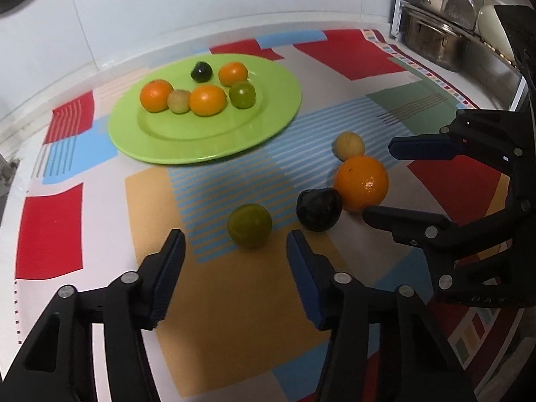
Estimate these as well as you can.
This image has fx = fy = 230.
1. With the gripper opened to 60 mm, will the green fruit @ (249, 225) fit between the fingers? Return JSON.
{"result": true}
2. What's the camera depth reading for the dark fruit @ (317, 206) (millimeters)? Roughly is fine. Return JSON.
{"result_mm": 131}
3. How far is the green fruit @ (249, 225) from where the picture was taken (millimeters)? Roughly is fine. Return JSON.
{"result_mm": 129}
